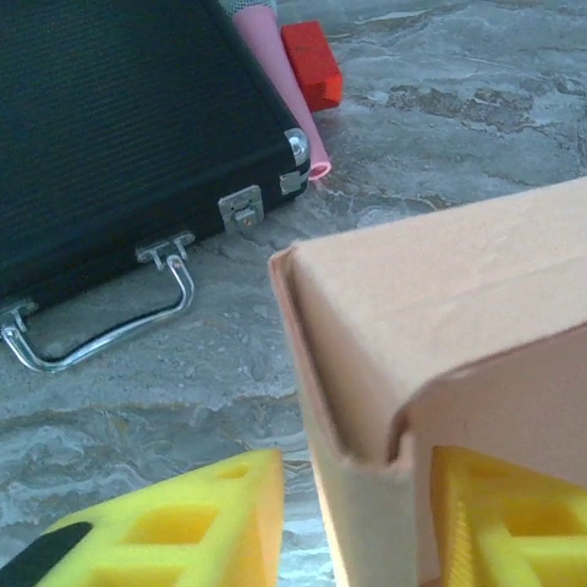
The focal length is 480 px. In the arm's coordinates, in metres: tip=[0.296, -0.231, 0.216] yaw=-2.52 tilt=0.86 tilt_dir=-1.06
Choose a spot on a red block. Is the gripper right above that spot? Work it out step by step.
Red block: at (316, 70)
Going straight down, the gripper lands at: (313, 491)
Error right in the picture ≈ -0.008 m
Error up in the picture ≈ 0.282 m
Picture right, in the arm's axes = (cos(yaw), sin(yaw)) = (cos(-2.52), sin(-2.52)) = (-0.813, -0.582)
Picture up, in the arm's axes = (-sin(yaw), cos(yaw)) = (0.582, -0.813)
Move = error right * picture right + error up * picture up = -0.008 * (-0.813, -0.582) + 0.282 * (0.582, -0.813) = (0.171, -0.225) m
Target = tip + move = (0.296, -0.231) + (0.171, -0.225) = (0.467, -0.456) m
Distance to move = sqrt(0.171^2 + (-0.225)^2) = 0.283 m
Lined up (within 0.02 m)? 0.283 >= 0.02, so no
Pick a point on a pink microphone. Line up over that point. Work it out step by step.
Pink microphone: at (253, 17)
Going straight down, the gripper lands at: (313, 491)
Error right in the picture ≈ -0.055 m
Error up in the picture ≈ 0.316 m
Picture right, in the arm's axes = (cos(yaw), sin(yaw)) = (cos(-2.52), sin(-2.52)) = (-0.813, -0.582)
Picture up, in the arm's axes = (-sin(yaw), cos(yaw)) = (0.582, -0.813)
Move = error right * picture right + error up * picture up = -0.055 * (-0.813, -0.582) + 0.316 * (0.582, -0.813) = (0.229, -0.225) m
Target = tip + move = (0.296, -0.231) + (0.229, -0.225) = (0.525, -0.456) m
Distance to move = sqrt(0.229^2 + (-0.225)^2) = 0.321 m
Lined up before moving (within 0.02 m)? 0.321 >= 0.02, so no
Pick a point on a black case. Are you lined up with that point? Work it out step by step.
Black case: at (124, 133)
Going straight down, the gripper lands at: (313, 491)
Error right in the picture ≈ -0.116 m
Error up in the picture ≈ 0.187 m
Picture right, in the arm's axes = (cos(yaw), sin(yaw)) = (cos(-2.52), sin(-2.52)) = (-0.813, -0.582)
Picture up, in the arm's axes = (-sin(yaw), cos(yaw)) = (0.582, -0.813)
Move = error right * picture right + error up * picture up = -0.116 * (-0.813, -0.582) + 0.187 * (0.582, -0.813) = (0.203, -0.085) m
Target = tip + move = (0.296, -0.231) + (0.203, -0.085) = (0.499, -0.316) m
Distance to move = sqrt(0.203^2 + (-0.085)^2) = 0.220 m
Lined up (within 0.02 m)? 0.220 >= 0.02, so no
